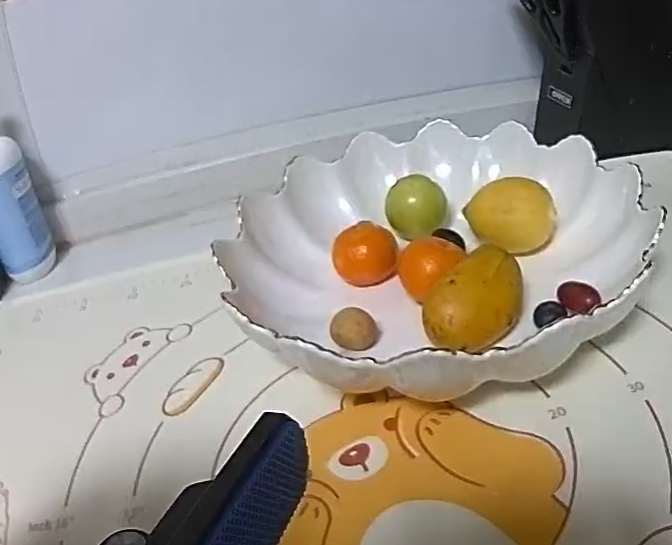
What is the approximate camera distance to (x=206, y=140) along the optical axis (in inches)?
23.27

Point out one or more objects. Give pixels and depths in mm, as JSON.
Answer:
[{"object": "mango", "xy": [472, 297], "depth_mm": 341}, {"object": "black knife block", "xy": [619, 37], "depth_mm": 459}, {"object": "lemon", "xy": [508, 213], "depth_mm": 405}, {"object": "small brown fruit", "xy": [353, 327], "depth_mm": 373}, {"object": "green fruit", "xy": [416, 202], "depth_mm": 453}, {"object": "white scalloped bowl", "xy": [317, 208], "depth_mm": 485}]

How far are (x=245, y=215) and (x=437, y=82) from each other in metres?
0.269

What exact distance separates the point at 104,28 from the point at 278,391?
37.3cm

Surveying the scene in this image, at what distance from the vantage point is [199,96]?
1.863 feet

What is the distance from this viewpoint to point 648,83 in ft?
1.594

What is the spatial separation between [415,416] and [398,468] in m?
0.038

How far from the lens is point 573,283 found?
0.354 m

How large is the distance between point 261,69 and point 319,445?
368 mm

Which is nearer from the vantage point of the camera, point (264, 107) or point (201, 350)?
point (201, 350)

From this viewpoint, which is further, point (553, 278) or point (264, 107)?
point (264, 107)

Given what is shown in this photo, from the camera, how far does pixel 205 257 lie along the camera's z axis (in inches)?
20.90

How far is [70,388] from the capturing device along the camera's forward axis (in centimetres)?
42.1

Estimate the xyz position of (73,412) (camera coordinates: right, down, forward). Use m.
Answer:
(-0.189, 0.095, 0.398)

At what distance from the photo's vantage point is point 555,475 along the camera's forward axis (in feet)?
0.933

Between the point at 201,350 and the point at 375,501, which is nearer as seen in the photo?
the point at 375,501

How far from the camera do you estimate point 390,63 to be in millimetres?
576

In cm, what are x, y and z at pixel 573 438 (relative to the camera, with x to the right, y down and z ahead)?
(12.1, 9.0, 30.0)
